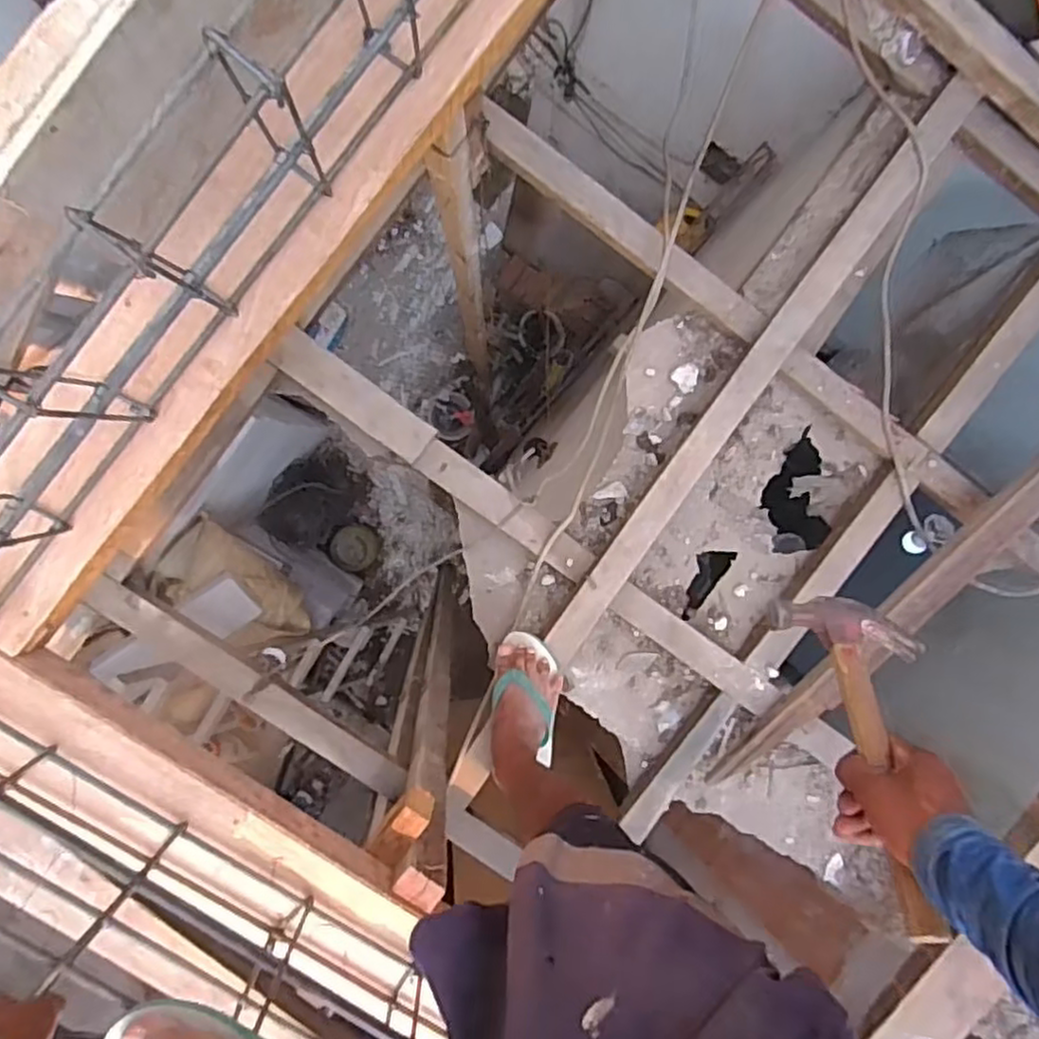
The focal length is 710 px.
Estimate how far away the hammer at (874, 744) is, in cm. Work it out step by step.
Edges: (807, 602), (951, 939)
Physical span parallel to the image plane ≈ 29.6 cm
Span in pixels = √((951 − 807)² + (939 − 602)²) = 366 px
Distance = focal length × physical span / span in pixels = 710 × 29.6 / 366 = 57.4 cm
